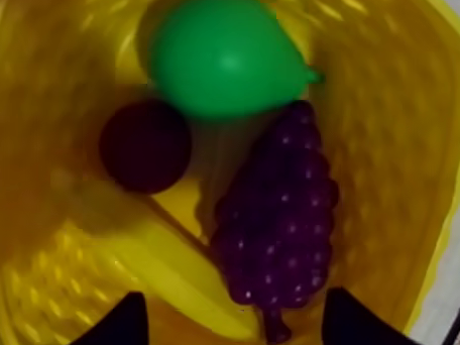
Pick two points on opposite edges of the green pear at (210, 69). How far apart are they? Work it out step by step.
Physical span ≈ 6.6 cm
Edges: (168, 99), (278, 23)
Span in the image = √((278 - 168)² + (99 - 23)²) = 134 px
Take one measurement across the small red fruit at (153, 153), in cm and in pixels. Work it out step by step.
Physical span ≈ 5.3 cm
Edges: (113, 113), (178, 178)
Span in the image = √((178 - 113)² + (178 - 113)²) = 92 px
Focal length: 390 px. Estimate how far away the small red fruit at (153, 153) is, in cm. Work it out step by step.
Distance from the camera = focal length × physical span / span in the image = 390 × 5.3 / 92 = 22.5 cm
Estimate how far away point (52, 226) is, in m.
0.199
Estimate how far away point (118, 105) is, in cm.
21.7
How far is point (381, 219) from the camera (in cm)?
16.8
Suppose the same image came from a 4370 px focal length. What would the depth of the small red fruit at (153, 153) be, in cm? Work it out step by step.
Distance from the camera = focal length × physical span / span in the image = 4370 × 5.3 / 92 = 251.8 cm
